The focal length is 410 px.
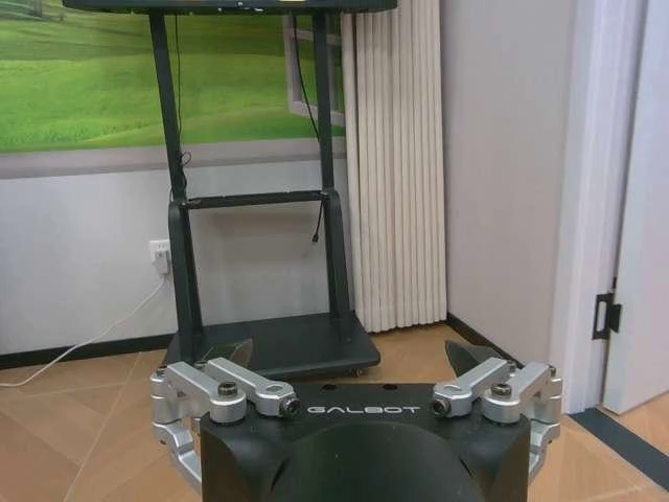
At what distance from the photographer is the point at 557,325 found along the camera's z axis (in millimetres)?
1083

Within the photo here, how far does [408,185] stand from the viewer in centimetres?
151.6

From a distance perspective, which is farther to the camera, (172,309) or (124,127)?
(172,309)

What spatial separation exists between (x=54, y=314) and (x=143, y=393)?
532 millimetres

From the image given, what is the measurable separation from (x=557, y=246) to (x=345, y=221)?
29.86 inches

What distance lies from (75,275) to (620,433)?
1.769 metres

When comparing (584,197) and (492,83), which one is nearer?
(584,197)

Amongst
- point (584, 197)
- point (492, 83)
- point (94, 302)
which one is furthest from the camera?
point (94, 302)

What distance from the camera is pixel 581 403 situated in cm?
109.7

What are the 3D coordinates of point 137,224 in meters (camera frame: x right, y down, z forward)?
(-0.702, -0.110, 1.495)

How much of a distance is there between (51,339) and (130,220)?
0.548 m

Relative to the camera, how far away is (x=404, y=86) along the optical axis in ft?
4.717

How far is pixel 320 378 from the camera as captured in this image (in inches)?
53.61

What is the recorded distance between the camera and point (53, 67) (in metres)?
1.332

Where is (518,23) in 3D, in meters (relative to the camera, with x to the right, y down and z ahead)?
(0.525, -0.636, 1.111)

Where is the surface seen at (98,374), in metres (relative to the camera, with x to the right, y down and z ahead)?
(-0.814, 0.428, 1.435)

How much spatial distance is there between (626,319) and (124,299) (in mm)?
1621

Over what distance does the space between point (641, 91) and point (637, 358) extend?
26.43 inches

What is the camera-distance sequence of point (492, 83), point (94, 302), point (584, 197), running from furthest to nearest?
point (94, 302)
point (492, 83)
point (584, 197)

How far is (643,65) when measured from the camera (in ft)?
2.980

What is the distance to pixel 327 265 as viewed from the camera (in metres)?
1.545

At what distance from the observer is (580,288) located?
1022 millimetres

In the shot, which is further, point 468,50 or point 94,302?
point 94,302
